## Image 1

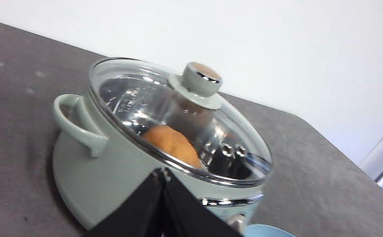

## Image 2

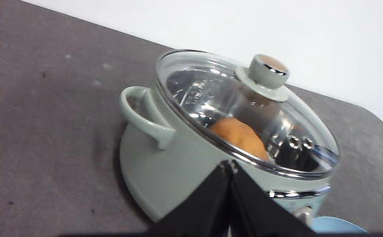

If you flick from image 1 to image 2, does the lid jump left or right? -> Right.
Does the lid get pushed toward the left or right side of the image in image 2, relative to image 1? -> Right.
